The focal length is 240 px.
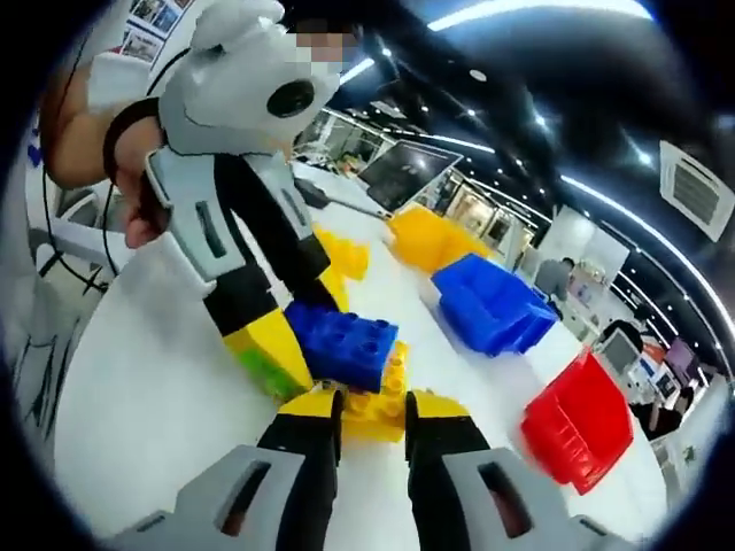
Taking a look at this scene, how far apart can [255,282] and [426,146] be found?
0.745 m

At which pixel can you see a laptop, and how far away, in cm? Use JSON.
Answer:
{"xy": [402, 173], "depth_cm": 65.2}

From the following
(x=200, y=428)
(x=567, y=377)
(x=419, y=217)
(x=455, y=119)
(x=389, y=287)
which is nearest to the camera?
(x=200, y=428)

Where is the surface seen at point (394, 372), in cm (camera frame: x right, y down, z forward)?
(1.2, 5.1, 12.3)

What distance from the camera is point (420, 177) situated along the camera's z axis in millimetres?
591

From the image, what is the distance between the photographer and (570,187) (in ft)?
10.203

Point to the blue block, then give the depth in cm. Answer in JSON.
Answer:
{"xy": [342, 342], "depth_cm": 11.1}

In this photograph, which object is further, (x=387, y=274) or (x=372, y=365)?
(x=387, y=274)

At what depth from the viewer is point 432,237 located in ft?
1.173

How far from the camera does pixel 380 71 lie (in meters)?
3.147

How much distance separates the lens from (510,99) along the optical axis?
2.194 m

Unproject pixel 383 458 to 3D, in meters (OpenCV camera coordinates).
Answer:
(0.005, 0.097, 0.104)

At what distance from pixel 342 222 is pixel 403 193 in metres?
0.246

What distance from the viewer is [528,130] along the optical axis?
8.491ft

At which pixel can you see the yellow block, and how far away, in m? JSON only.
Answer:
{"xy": [376, 404], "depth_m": 0.106}

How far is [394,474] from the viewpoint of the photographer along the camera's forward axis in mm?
96

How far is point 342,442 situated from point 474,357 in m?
0.183

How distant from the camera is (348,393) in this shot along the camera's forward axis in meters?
0.108

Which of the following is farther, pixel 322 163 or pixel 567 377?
pixel 322 163

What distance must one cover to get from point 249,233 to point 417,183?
47.2 centimetres
